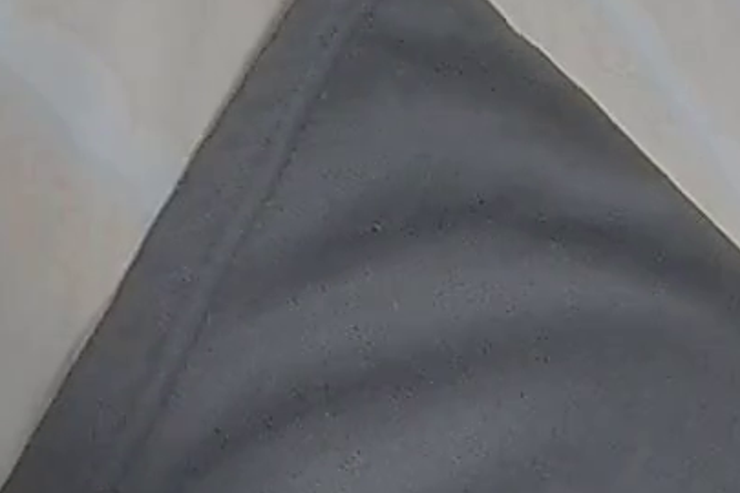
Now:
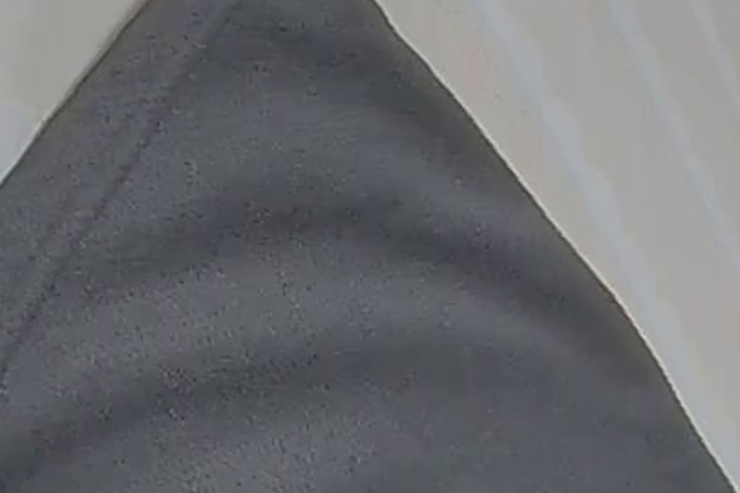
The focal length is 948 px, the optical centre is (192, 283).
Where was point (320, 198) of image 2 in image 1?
[455, 196]
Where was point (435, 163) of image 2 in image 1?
[564, 150]
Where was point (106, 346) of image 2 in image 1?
[267, 352]
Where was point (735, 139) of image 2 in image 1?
out of view
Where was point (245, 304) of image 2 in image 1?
[392, 302]
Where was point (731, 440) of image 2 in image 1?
out of view
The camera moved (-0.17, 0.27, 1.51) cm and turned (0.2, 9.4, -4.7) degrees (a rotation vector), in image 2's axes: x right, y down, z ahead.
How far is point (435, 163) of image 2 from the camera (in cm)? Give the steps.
Same point in image 1: (564, 150)
Lens distortion: too large to triangulate
Depth ~ 21.7 cm
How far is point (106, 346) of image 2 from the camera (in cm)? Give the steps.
Same point in image 1: (267, 352)
Lens distortion: small
Without the rotation = (267, 352) rotated by (-0.2, -9.4, 4.7) degrees = (105, 355)
Disparity in y = 355 - 346 = 9 px, too small to triangulate
Depth ~ 16.0 cm
